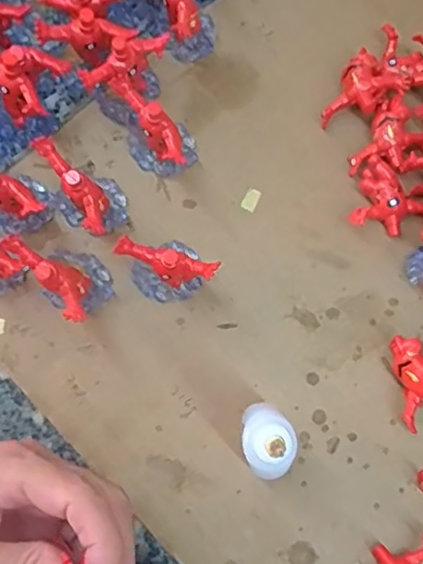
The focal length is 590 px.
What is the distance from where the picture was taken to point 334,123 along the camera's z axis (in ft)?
1.112

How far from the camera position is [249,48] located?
0.351 metres

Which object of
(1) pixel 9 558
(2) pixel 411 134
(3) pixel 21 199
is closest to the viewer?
(1) pixel 9 558

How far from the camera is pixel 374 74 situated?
0.329m

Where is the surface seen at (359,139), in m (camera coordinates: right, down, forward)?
(0.084, -0.080, 0.336)

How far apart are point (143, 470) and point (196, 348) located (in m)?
0.067

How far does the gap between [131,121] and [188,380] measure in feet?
0.480

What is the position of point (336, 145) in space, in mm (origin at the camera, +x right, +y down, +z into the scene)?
(71, -77, 337)

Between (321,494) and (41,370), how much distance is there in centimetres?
15.8

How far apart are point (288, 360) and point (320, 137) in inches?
5.05

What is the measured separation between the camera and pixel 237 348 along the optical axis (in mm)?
309

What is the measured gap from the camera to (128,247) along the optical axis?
274 mm

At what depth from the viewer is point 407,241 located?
1.061 feet

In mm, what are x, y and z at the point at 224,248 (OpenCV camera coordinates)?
(7, -18, 321)

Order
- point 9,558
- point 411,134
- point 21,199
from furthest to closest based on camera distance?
point 411,134 > point 21,199 > point 9,558

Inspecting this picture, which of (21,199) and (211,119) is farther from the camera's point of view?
(211,119)

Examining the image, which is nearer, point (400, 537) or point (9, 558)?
point (9, 558)

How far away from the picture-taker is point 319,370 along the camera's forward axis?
30.6 cm

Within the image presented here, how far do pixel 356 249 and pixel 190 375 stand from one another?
4.46 inches

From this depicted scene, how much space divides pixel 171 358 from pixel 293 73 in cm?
18.0

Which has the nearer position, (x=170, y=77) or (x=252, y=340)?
(x=252, y=340)

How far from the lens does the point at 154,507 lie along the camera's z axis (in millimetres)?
288

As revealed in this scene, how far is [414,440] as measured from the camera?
0.978 feet
